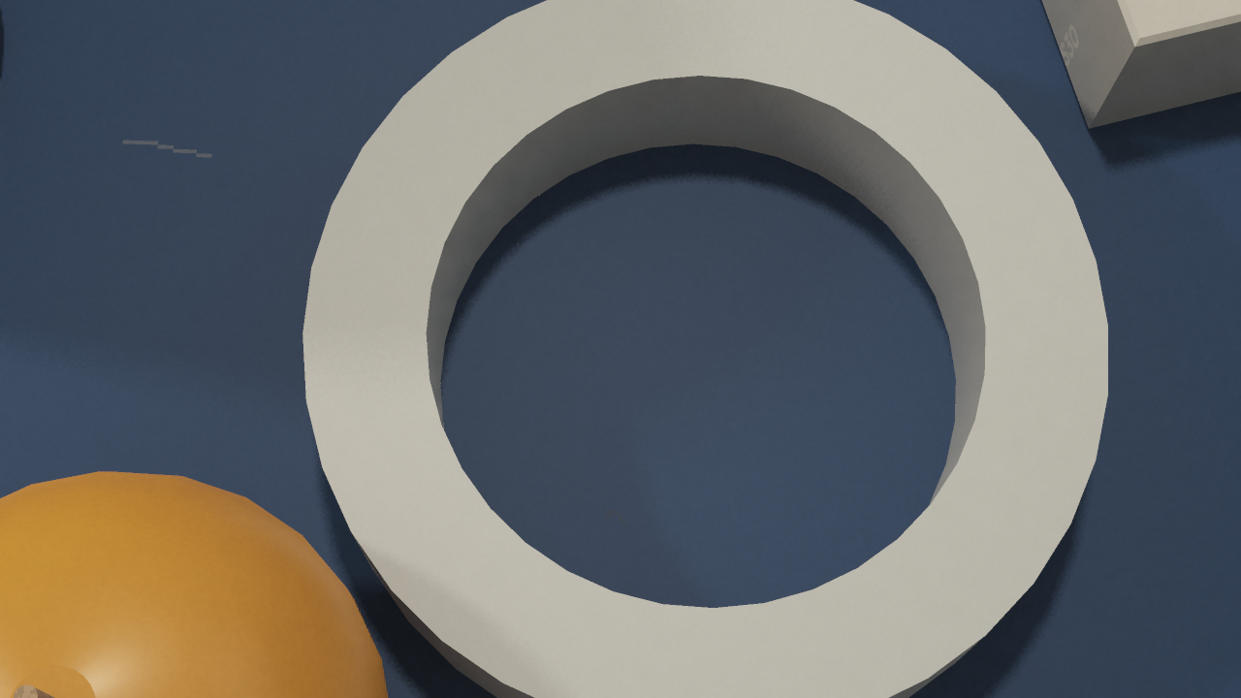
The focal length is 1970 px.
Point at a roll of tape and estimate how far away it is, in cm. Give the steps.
Pixel: (805, 112)
Edges: (303, 348), (1107, 348)
Size in the image = 1107 − 303 = 804 px
Real size ≈ 10.9 cm
Depth = focal length × real size / size in the image = 1970 × 10.9 / 804 = 26.7 cm
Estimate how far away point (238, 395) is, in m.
0.289
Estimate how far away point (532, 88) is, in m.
0.278
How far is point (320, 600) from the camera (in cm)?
23.5
